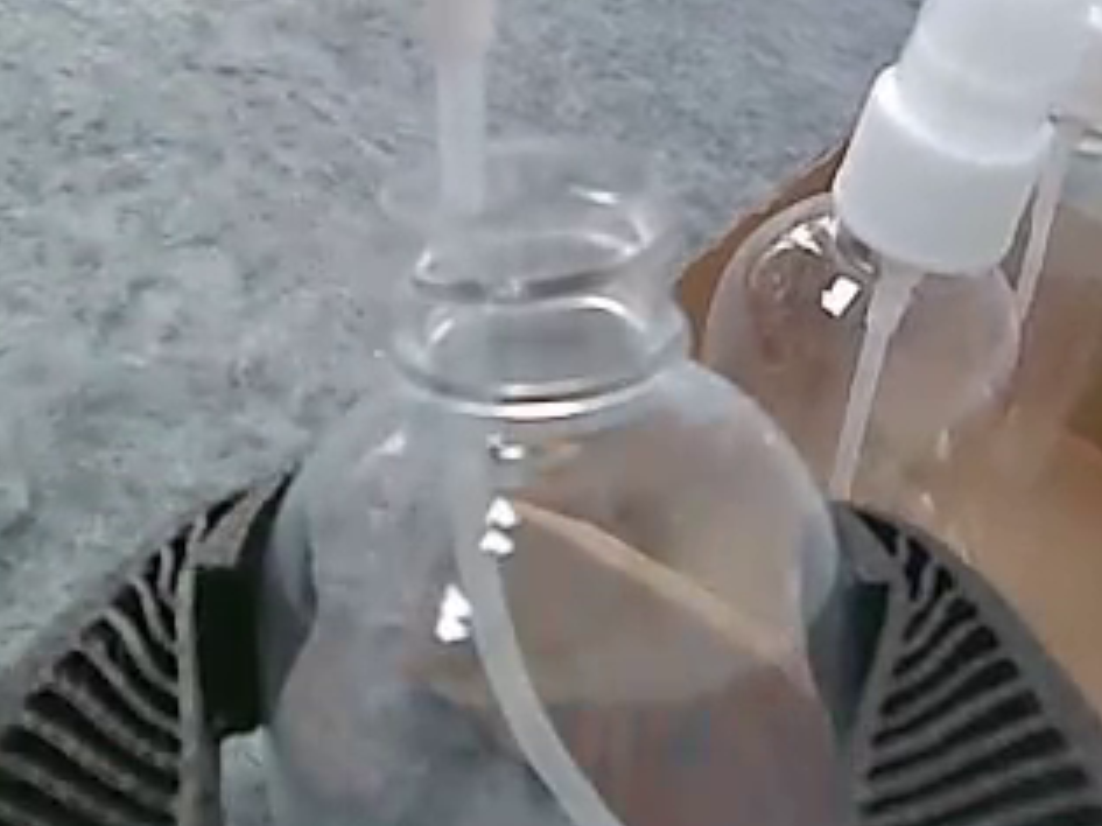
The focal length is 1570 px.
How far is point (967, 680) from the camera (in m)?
0.101
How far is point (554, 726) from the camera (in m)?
0.107
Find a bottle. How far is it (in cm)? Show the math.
Position in the image: (551, 635)
Opposite edges: (264, 595), (834, 595)
Size in pixels = 834 - 264 = 570 px
Real size ≈ 4.1 cm
Depth = focal length × real size / size in pixels = 1570 × 4.1 / 570 = 11.3 cm
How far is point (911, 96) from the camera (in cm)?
18.7
